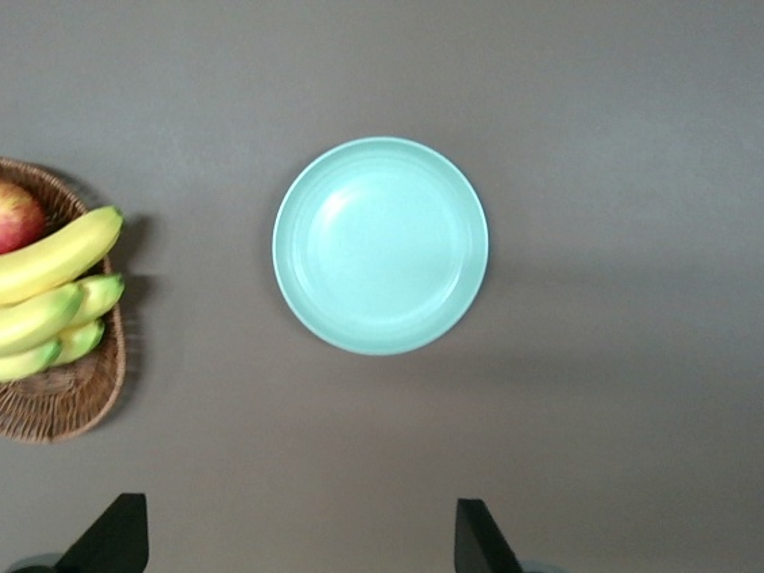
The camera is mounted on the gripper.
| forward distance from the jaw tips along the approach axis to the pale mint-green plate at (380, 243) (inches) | 13.9 |
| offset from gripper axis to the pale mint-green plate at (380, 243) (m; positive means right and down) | (+0.053, -0.115) |
